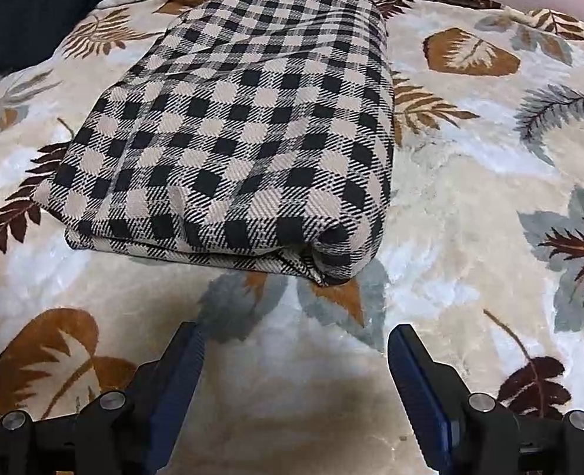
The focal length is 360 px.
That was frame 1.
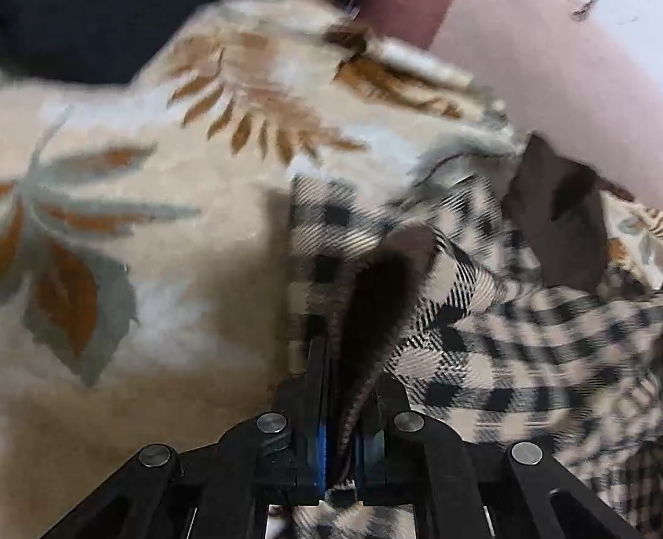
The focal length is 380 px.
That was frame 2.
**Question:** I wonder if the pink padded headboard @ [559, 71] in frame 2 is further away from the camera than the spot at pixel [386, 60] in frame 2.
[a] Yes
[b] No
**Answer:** a

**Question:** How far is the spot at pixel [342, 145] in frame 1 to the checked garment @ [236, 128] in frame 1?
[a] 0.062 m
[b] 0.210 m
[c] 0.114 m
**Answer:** a

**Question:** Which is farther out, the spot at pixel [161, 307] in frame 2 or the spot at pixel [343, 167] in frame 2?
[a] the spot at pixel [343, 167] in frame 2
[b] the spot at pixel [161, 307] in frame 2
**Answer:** a

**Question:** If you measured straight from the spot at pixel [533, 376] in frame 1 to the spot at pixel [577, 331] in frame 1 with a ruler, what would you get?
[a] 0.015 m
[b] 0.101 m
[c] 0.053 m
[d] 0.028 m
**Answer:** c

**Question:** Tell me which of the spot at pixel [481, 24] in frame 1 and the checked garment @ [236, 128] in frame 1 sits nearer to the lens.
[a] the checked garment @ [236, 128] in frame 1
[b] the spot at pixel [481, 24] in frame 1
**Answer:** a

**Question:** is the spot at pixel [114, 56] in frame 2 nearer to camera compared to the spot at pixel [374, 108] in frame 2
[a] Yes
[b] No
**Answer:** a

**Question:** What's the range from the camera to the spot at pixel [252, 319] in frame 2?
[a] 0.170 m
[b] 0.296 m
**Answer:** a

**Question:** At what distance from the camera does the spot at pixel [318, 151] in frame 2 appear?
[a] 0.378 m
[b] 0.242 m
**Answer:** b

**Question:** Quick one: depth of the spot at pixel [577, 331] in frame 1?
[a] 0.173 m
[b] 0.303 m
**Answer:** a

